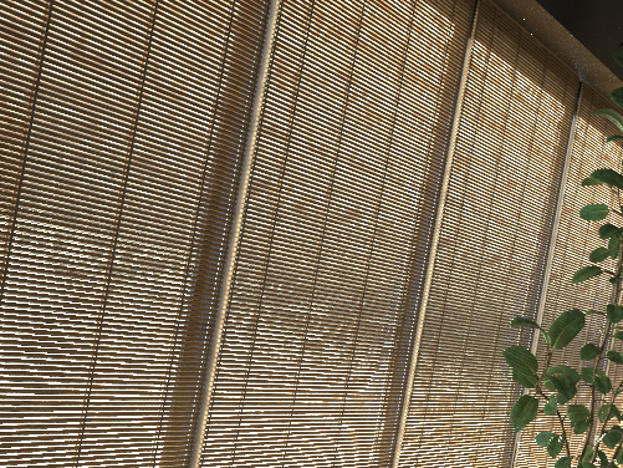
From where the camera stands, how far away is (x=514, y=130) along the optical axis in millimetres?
5562

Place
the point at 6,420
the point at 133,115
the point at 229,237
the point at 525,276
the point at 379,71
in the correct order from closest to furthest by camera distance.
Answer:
the point at 6,420
the point at 133,115
the point at 229,237
the point at 379,71
the point at 525,276

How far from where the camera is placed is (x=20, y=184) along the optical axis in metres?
2.97

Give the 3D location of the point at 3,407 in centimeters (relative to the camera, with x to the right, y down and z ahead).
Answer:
(-81, 46, 300)

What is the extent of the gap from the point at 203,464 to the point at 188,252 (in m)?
0.75

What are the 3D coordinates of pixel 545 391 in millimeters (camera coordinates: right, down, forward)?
(1394, 937, 6449)

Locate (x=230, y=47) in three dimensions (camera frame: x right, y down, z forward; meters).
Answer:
(-0.25, -0.59, 3.62)

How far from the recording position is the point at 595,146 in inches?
260

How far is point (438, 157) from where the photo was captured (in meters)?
4.91

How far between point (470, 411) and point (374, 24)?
85.7 inches

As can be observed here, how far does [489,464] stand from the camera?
20.3 feet

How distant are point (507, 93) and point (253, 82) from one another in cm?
203

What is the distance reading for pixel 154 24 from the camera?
3.32 meters

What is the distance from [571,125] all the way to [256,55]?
2.98 metres

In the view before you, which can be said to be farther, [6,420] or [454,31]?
[454,31]

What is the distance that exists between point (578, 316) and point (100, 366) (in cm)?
314

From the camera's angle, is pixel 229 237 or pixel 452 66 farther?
pixel 452 66

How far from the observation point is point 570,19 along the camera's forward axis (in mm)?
5359

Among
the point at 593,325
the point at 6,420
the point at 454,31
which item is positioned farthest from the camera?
the point at 593,325

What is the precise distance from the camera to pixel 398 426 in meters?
4.91

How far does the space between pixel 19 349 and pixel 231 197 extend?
0.96 meters

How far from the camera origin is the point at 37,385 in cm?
310
